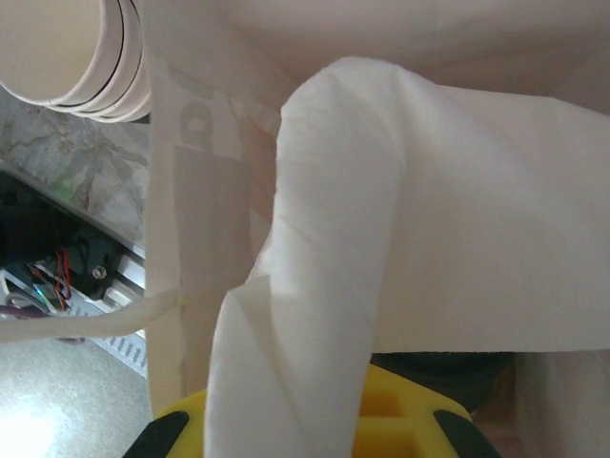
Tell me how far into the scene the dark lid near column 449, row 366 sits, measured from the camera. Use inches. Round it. Looks like 7 in.
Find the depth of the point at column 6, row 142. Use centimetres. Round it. Maybe 43 cm.
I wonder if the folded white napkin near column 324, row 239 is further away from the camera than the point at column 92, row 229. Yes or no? No.
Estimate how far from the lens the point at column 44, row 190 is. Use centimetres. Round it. That's 42 cm.
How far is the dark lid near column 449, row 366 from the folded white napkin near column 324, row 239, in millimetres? About 157 mm.
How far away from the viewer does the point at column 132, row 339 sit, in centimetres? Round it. I'd say 40 cm.
